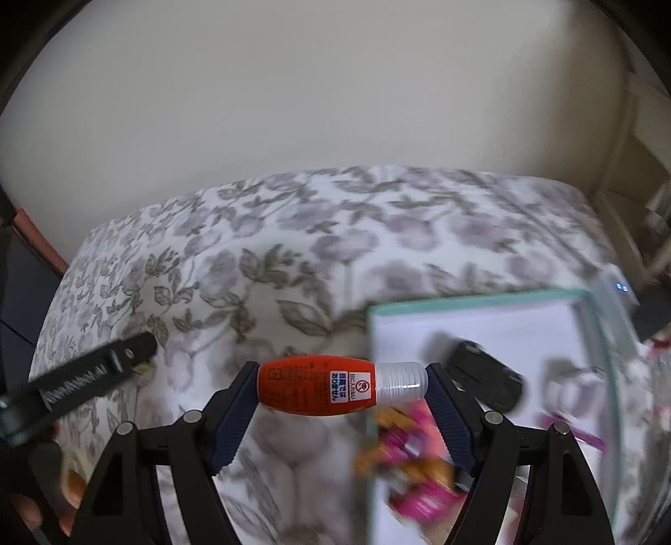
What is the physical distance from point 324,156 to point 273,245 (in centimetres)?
18.0

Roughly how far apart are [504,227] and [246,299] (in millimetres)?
305

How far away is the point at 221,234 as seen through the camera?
32.5 centimetres

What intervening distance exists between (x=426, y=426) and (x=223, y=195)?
0.428m

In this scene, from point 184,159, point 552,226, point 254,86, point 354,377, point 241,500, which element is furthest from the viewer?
point 184,159

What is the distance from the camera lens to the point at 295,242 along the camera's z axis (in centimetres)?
28.8

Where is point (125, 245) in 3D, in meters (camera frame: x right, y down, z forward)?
(-0.443, -0.104, 0.389)

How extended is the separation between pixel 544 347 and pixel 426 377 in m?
0.166

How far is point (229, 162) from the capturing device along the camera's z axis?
1.243 feet

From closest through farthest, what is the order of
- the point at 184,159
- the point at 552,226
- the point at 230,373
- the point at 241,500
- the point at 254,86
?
the point at 241,500 < the point at 230,373 < the point at 552,226 < the point at 254,86 < the point at 184,159

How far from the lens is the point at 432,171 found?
32.3 cm

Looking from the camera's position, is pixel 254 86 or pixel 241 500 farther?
pixel 254 86

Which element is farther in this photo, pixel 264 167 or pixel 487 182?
pixel 264 167

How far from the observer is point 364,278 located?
0.248 meters

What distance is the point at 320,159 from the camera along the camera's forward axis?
364 millimetres

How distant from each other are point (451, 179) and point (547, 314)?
0.220 m

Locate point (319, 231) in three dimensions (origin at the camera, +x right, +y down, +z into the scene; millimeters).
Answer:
(-24, -74, 290)

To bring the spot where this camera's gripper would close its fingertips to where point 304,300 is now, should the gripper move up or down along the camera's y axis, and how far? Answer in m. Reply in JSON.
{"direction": "up", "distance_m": 0.032}

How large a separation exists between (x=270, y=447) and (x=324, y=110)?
0.407m

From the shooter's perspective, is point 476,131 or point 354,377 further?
point 476,131

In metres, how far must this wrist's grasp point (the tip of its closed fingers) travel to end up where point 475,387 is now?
0.102

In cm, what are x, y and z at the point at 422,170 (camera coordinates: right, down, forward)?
(11.8, -18.0, 32.7)

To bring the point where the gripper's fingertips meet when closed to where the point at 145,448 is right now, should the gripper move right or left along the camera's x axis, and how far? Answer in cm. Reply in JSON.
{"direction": "left", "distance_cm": 6.4}

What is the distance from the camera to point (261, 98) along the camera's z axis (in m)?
0.284

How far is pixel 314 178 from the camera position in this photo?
35.0 cm

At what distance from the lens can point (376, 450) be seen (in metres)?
0.138

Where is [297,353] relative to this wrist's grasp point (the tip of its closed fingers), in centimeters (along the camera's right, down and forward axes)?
(-3.8, 1.4, 9.0)
